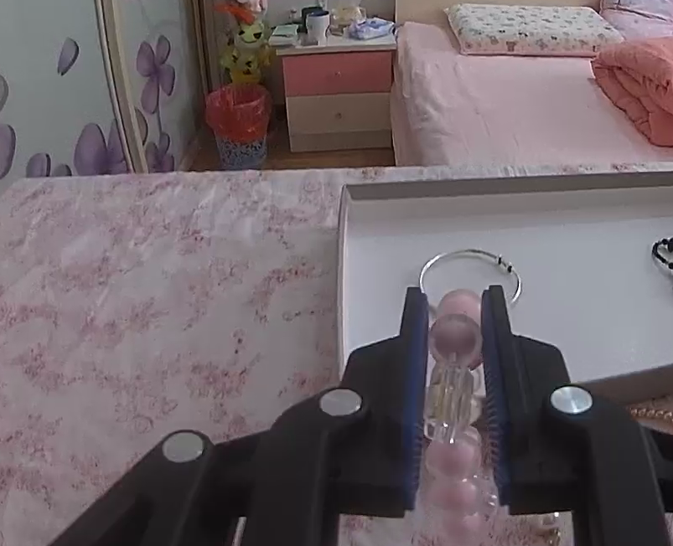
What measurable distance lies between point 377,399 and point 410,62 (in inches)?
70.11

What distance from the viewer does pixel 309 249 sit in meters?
0.398

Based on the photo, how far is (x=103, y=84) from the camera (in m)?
1.371

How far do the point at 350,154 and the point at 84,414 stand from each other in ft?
6.172

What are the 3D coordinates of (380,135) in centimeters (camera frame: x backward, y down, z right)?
(-205.4, -56.3, 17.3)

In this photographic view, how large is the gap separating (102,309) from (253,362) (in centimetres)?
13.2

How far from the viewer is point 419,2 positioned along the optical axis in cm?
195.3

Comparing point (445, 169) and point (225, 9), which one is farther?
point (225, 9)

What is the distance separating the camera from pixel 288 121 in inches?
80.66

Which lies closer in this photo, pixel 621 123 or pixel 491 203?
pixel 491 203

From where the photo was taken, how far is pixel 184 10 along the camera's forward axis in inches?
75.17

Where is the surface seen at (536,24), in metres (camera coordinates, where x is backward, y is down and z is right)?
(-1.663, -0.929, 0.733)

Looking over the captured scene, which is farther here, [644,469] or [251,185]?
[251,185]

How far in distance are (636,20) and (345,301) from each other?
216.8 cm

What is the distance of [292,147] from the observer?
2.123m

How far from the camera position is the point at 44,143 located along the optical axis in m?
1.105

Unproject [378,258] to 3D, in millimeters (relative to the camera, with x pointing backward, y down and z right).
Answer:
(-377, -11, 31)

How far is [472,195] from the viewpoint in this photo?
1.317 feet

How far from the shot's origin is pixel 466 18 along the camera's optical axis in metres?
1.748

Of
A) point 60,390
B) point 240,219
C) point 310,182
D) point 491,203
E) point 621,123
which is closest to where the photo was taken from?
point 60,390

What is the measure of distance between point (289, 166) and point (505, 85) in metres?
0.933

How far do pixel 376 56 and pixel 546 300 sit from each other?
5.721 feet

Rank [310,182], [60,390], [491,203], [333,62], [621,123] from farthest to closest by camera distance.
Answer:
[333,62], [621,123], [310,182], [491,203], [60,390]
